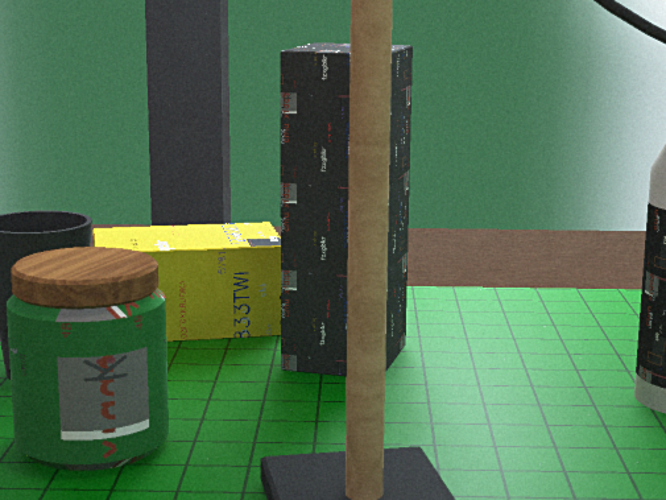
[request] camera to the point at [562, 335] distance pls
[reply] 34.5 inches
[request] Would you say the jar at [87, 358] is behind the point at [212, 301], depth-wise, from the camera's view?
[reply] no
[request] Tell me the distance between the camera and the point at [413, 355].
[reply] 32.7 inches
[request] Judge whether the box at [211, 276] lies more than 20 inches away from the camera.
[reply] yes
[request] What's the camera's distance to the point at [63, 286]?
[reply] 24.3 inches
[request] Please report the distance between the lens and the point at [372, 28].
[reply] 20.6 inches
